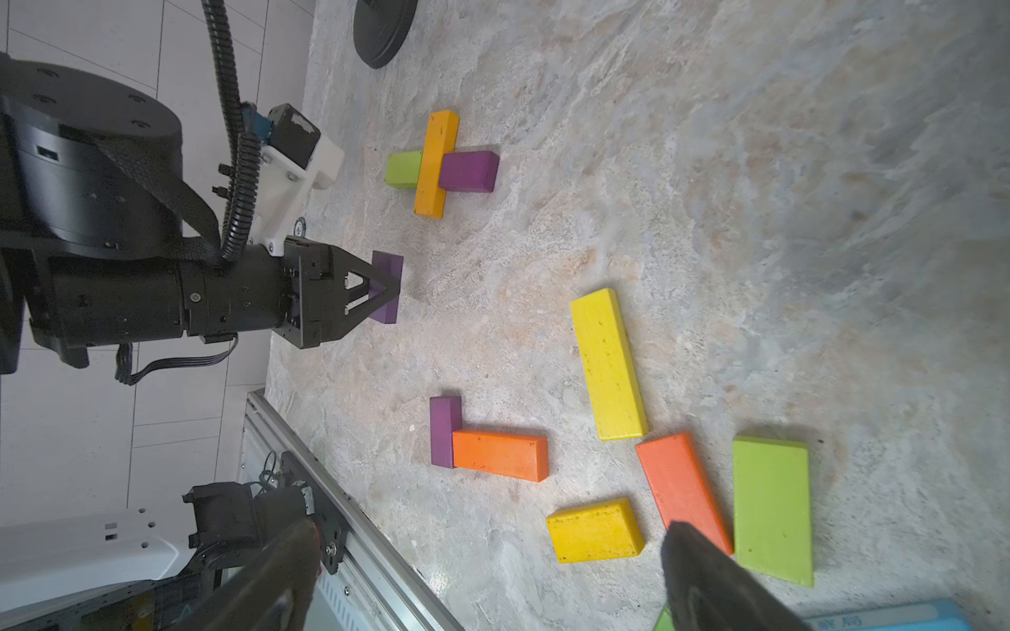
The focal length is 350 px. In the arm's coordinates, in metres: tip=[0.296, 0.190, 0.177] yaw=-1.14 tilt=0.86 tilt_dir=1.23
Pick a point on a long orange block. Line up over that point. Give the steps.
Long orange block: at (506, 454)
Where the gripper would land: (655, 446)
Error right in the image ≈ -0.113 m
Error up in the image ≈ -0.021 m
Image right, in the arm's axes = (cos(yaw), sin(yaw)) = (cos(-1.14), sin(-1.14)) = (0.418, -0.909)
Image up, in the arm's axes = (-sin(yaw), cos(yaw)) = (0.909, 0.418)
Move = error right × image right + error up × image up = -0.113 × (0.418, -0.909) + (-0.021) × (0.909, 0.418) = (-0.066, 0.094) m
Goal = tip + move = (0.296, 0.190) + (-0.066, 0.094) = (0.230, 0.284) m
Distance to move = √((-0.066)² + 0.094²) = 0.115 m
Lined up before moving (within 0.02 m)? 0.115 ≥ 0.02, so no
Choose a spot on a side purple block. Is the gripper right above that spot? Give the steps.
Side purple block: at (447, 406)
Where the gripper would land: (655, 446)
Error right in the image ≈ -0.181 m
Error up in the image ≈ 0.011 m
Image right, in the arm's axes = (cos(yaw), sin(yaw)) = (cos(-1.14), sin(-1.14)) = (0.418, -0.909)
Image up, in the arm's axes = (-sin(yaw), cos(yaw)) = (0.909, 0.418)
Move = error right × image right + error up × image up = -0.181 × (0.418, -0.909) + 0.011 × (0.909, 0.418) = (-0.066, 0.169) m
Goal = tip + move = (0.296, 0.190) + (-0.066, 0.169) = (0.230, 0.359) m
Distance to move = √((-0.066)² + 0.169²) = 0.181 m
Lined up (within 0.02 m)? 0.181 ≥ 0.02, so no
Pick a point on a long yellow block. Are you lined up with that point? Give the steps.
Long yellow block: at (615, 397)
Where the gripper would land: (655, 446)
Error right in the image ≈ -0.024 m
Error up in the image ≈ 0.025 m
Image right, in the arm's axes = (cos(yaw), sin(yaw)) = (cos(-1.14), sin(-1.14)) = (0.418, -0.909)
Image up, in the arm's axes = (-sin(yaw), cos(yaw)) = (0.909, 0.418)
Move = error right × image right + error up × image up = -0.024 × (0.418, -0.909) + 0.025 × (0.909, 0.418) = (0.013, 0.032) m
Goal = tip + move = (0.296, 0.190) + (0.013, 0.032) = (0.309, 0.222) m
Distance to move = √(0.013² + 0.032²) = 0.035 m
Lined up (within 0.02 m)? 0.035 ≥ 0.02, so no
